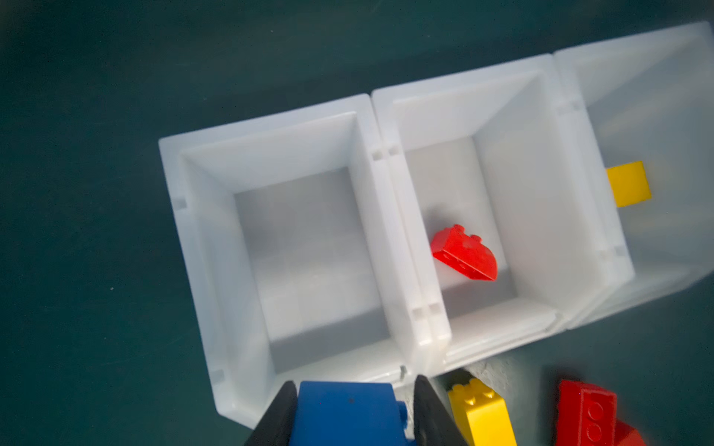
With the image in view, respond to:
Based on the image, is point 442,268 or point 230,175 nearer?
point 230,175

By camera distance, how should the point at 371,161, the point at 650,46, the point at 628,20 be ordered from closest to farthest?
the point at 371,161 → the point at 650,46 → the point at 628,20

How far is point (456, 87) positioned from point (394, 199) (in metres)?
0.079

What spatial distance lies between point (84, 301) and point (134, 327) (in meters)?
0.044

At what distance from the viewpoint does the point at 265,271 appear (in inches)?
8.29

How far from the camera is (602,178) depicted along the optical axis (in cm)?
15.8

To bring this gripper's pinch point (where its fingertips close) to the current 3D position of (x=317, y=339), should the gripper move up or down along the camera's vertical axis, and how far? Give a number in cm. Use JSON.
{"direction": "down", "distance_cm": 2.9}

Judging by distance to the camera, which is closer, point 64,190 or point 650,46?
point 650,46

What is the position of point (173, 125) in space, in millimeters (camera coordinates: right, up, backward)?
(-156, 91, -216)

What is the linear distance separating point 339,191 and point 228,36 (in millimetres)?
165

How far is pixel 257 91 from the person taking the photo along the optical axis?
0.223 m

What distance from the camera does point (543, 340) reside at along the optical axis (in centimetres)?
23.0

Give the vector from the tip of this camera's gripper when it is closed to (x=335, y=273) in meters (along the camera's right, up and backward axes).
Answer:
(-0.015, 0.022, -0.122)

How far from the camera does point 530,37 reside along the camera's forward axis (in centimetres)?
24.7

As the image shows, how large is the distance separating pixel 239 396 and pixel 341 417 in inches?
3.41

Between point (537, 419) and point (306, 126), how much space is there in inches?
11.87

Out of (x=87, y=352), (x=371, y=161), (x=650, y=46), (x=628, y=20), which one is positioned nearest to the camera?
(x=371, y=161)

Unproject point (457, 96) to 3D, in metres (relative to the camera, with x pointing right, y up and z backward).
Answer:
(0.067, 0.085, -0.161)

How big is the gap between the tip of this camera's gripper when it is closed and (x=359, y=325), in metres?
0.122

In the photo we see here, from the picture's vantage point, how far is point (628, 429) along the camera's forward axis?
224 mm

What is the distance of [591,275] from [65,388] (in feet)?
1.295

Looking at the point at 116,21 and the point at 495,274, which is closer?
the point at 495,274

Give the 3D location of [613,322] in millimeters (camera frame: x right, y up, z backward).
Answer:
(248, -74, -237)

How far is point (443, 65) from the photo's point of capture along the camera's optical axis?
238 mm

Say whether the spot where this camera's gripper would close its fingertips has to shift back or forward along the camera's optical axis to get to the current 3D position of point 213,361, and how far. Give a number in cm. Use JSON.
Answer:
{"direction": "forward", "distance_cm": 3.8}

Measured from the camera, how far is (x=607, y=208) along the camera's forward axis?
0.157 metres

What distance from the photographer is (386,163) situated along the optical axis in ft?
0.485
